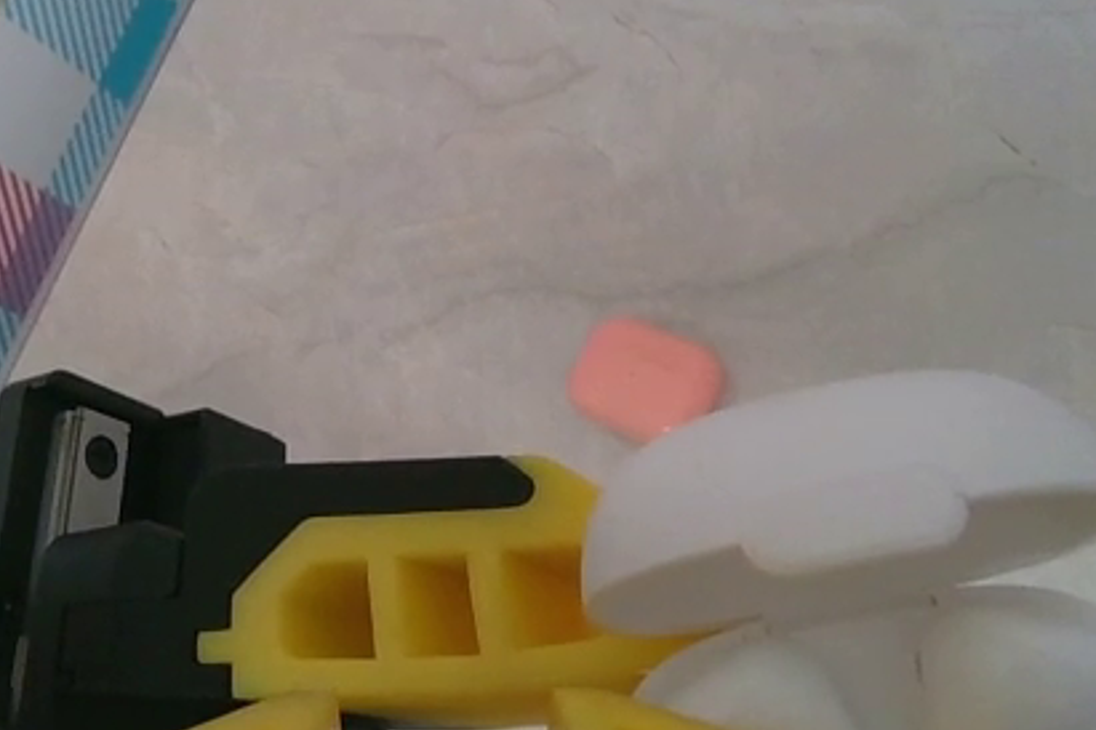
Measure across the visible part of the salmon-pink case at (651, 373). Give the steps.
True size ≈ 4.5 cm
Endpoints: (621, 436), (672, 333)
Size in pixels = √((672 − 621)² + (436 − 333)²) = 115 px
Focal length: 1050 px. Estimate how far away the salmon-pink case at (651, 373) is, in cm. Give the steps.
Depth = focal length × true size ÷ size in pixels = 1050 × 4.5 ÷ 115 = 41.1 cm
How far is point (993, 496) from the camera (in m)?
0.078
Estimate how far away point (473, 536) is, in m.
0.111
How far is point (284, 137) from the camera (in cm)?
60.6
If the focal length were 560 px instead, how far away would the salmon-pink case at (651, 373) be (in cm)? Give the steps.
Depth = focal length × true size ÷ size in pixels = 560 × 4.5 ÷ 115 = 21.9 cm
